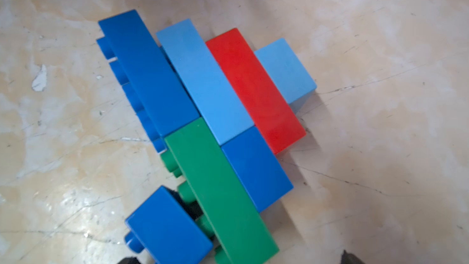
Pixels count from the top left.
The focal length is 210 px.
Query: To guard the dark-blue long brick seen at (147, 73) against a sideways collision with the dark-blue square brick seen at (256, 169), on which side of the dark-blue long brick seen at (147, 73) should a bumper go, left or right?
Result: Right.
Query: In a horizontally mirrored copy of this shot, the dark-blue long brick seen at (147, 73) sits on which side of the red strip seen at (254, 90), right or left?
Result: Right.
